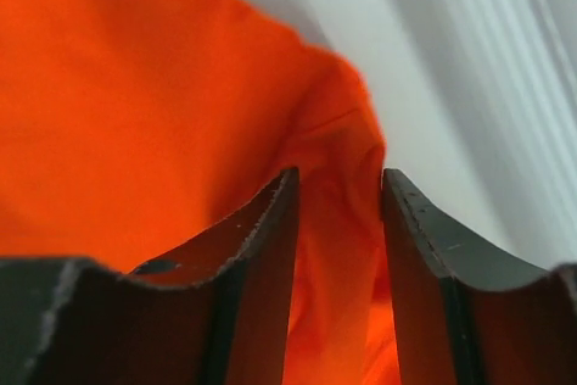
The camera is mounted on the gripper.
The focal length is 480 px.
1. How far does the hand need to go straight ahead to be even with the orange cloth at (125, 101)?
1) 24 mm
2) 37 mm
1)
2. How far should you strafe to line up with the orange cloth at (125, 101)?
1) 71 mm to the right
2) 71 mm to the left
2)
